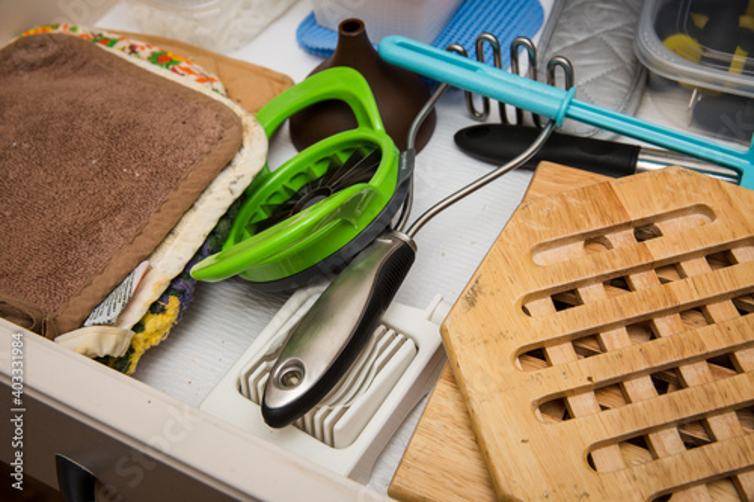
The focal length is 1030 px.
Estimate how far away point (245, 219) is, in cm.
57.2
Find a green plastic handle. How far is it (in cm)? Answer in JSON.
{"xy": [324, 91], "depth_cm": 60.1}
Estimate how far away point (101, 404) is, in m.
0.442
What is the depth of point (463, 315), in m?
0.475
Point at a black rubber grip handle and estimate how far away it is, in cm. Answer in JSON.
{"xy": [552, 149], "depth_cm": 58.5}
